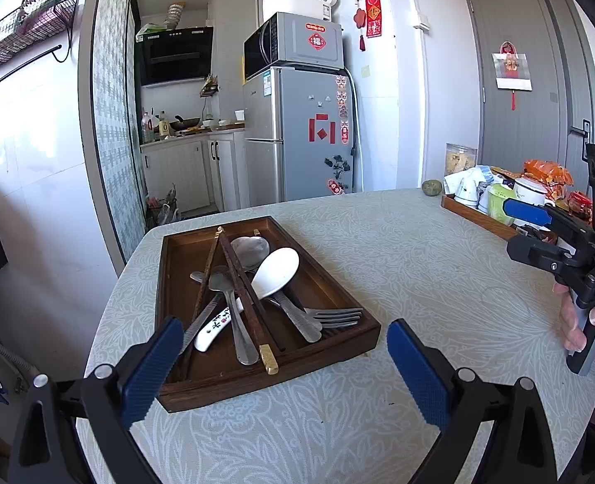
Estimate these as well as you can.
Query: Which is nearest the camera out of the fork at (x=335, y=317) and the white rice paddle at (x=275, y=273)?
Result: The fork.
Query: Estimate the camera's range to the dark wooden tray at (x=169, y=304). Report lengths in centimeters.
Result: 23.6 centimeters.
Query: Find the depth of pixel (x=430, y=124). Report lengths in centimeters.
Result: 95.6 centimeters.
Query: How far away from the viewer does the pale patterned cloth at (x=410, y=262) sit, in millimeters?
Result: 326 millimeters.
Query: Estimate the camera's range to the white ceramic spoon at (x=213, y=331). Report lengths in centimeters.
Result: 19.2 centimeters.
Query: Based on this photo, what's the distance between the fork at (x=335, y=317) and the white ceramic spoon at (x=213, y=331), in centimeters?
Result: 10.3 centimeters.
